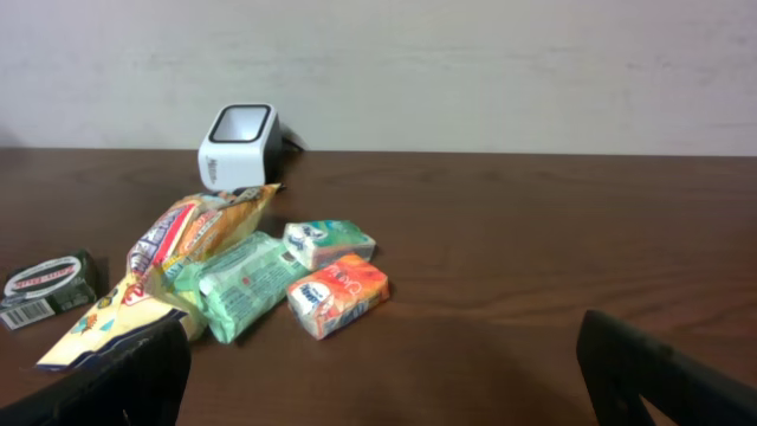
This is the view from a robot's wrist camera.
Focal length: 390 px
Width of the teal pack @ 238,283 please.
[a] 13 mm
[b] 29 mm
[c] 63 mm
=> c
Could you tell me how far apart the teal pack @ 238,283 and the snack bag @ 208,220 really are?
[a] 39 mm
[b] 184 mm
[c] 65 mm
[d] 110 mm
=> c
How much length does the teal pack @ 238,283 have?
[a] 89 mm
[b] 177 mm
[c] 352 mm
=> a
Find the distance between the snack bag @ 208,220 and the camera.
[a] 87 mm
[b] 640 mm
[c] 170 mm
[d] 330 mm
=> d
